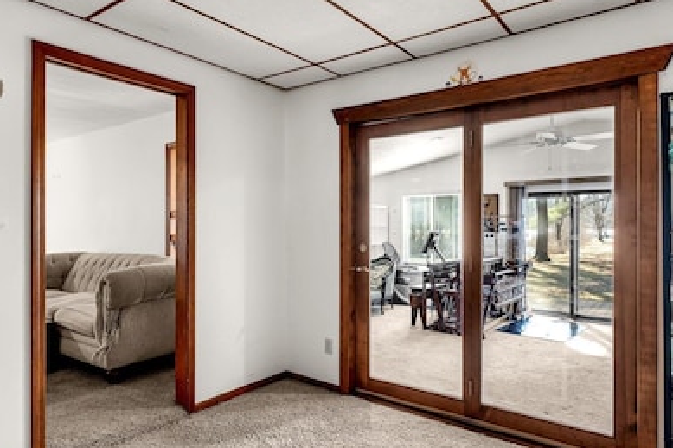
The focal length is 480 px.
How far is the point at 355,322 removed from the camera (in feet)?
12.0

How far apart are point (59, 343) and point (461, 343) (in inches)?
137

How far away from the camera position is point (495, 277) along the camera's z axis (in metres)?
3.03

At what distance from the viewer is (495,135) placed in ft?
9.78

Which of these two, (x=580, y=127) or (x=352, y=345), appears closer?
(x=580, y=127)

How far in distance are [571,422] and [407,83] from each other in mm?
2363

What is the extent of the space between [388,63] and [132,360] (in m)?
3.10

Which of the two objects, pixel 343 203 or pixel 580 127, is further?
pixel 343 203

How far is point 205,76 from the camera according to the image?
135 inches

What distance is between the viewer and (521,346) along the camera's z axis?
2.91 meters

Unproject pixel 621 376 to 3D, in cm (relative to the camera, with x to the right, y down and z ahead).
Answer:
(153, 82, 251)

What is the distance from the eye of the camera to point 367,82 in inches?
140

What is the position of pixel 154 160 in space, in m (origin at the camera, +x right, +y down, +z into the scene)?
(-1.96, -0.69, 5.31)

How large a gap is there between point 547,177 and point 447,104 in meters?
0.78

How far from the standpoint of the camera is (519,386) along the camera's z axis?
9.54 ft

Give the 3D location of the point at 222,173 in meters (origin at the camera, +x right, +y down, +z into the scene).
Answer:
(-0.83, -0.36, 3.55)

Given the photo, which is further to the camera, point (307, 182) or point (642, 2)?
point (307, 182)

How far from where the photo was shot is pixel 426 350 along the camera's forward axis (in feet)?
11.1

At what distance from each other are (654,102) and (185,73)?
2.80 meters

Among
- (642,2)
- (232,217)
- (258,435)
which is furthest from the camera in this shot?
(232,217)

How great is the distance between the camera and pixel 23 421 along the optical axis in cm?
251

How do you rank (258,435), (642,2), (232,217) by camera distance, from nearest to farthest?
(642,2) → (258,435) → (232,217)

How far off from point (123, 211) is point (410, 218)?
378 cm
